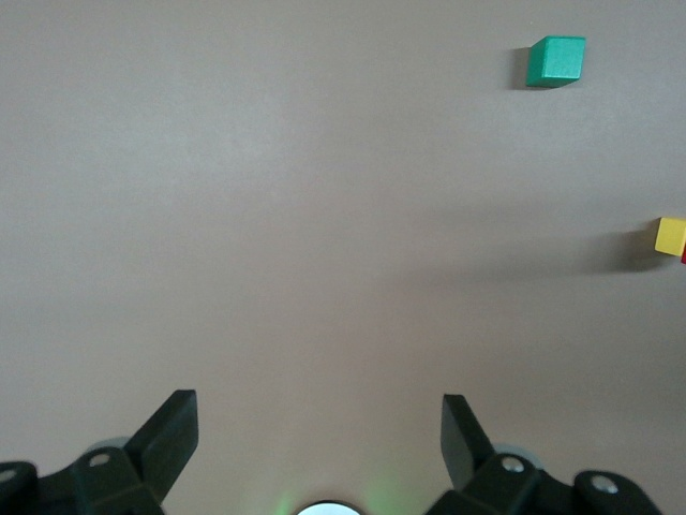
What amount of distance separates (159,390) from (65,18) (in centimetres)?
54.9

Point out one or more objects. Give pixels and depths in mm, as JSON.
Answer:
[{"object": "green cube", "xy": [556, 61], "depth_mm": 514}, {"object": "yellow cube", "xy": [670, 235], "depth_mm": 587}]

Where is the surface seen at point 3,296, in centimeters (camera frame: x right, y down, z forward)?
(-52.9, 5.3, 63.6)

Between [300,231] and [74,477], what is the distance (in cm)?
51.4

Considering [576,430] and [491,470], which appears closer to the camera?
[491,470]

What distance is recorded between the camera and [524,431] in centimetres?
67.5

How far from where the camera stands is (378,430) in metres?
0.68

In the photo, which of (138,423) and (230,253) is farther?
(138,423)

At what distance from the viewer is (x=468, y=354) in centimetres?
64.8

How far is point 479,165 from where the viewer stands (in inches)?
23.11

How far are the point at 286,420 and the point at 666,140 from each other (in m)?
0.70

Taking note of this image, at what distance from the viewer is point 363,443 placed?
2.245 feet

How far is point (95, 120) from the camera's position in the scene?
22.80 inches

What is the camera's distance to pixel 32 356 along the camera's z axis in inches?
25.90

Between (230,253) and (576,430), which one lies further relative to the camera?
(576,430)

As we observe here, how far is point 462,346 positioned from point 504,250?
160 mm

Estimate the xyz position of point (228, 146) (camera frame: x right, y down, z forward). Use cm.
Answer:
(-16.6, -16.3, 58.6)

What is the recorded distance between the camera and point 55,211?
0.61 metres
